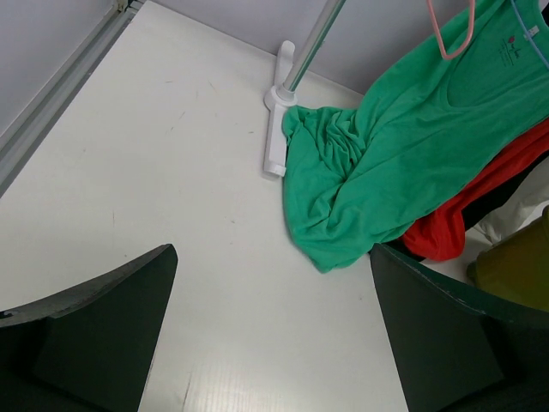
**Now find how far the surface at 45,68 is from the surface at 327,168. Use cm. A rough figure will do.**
I get 45 cm.

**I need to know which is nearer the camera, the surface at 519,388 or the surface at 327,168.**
Pretty sure it's the surface at 519,388.

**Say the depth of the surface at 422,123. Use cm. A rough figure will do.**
Looks like 56 cm.

